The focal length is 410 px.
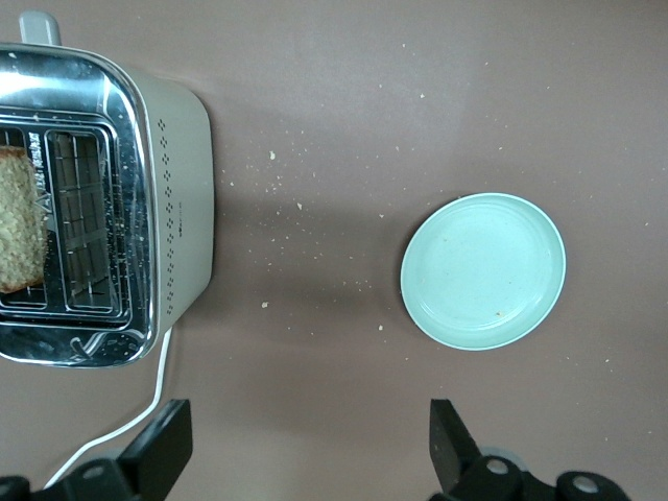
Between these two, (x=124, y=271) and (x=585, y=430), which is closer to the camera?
(x=124, y=271)

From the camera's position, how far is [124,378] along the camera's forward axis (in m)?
0.55

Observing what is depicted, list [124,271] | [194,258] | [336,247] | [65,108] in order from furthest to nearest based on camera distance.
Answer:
[336,247] → [194,258] → [124,271] → [65,108]

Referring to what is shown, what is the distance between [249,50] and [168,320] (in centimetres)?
29.7

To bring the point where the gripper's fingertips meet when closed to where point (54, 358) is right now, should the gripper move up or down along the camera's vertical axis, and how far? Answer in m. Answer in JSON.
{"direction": "down", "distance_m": 0.024}

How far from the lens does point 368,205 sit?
484 mm

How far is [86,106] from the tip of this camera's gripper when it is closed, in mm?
259

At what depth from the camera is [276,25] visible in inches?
17.00

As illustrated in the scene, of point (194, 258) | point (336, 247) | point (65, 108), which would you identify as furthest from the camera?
point (336, 247)

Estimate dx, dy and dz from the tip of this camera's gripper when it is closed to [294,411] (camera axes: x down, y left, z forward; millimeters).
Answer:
(156, 49, 399)

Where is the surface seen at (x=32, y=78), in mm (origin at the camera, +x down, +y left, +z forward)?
(-120, 207, 273)

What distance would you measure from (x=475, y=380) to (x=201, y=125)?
1.537ft

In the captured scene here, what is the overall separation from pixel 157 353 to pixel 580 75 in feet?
2.02

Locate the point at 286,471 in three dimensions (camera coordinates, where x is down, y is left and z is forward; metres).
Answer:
(0.318, 0.075, 0.592)

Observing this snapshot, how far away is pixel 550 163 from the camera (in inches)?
18.61

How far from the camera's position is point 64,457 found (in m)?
0.58

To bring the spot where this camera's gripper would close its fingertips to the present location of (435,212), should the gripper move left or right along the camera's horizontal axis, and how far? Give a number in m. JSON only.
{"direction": "right", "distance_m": 0.129}

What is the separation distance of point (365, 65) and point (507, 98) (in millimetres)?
164

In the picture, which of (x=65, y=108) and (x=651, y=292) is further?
(x=651, y=292)

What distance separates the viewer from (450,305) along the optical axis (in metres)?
0.52

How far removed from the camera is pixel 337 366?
0.54 meters

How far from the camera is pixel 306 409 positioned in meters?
0.56

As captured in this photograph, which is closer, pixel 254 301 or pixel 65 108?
pixel 65 108

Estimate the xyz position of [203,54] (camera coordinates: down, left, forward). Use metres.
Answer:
(-0.219, 0.147, 0.438)

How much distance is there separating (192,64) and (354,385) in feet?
1.45

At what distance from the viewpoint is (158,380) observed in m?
0.54

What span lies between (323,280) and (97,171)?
27.1 cm
